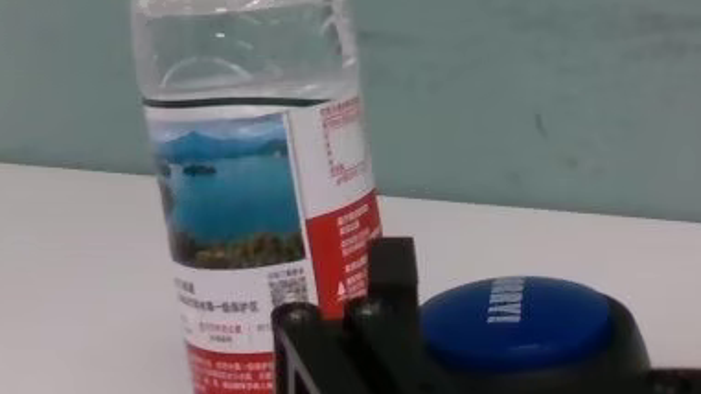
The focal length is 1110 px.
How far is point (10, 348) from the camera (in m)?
0.490
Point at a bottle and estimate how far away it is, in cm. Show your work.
Position in the image: (245, 57)
Opposite edges: (147, 134), (362, 103)
Span in the image = sqrt((362 - 147)^2 + (134 - 103)^2) = 217 px
Real span ≈ 6.0 cm
Depth = focal length * real span / span in the image = 1110 * 6.0 / 217 = 30.7 cm
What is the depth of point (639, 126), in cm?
55.4
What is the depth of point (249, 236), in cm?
29.7
